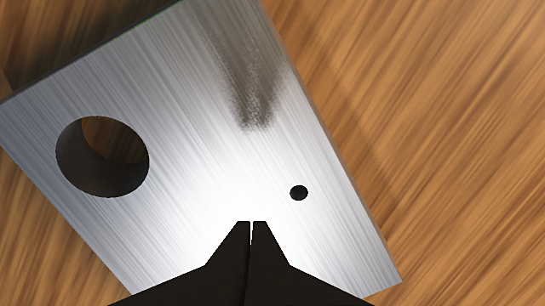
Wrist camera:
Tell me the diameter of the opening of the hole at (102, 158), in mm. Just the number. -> 38
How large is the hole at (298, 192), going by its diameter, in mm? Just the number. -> 8
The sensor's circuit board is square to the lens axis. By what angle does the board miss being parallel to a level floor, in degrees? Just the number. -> 26
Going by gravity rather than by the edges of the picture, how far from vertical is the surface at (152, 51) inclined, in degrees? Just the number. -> 90
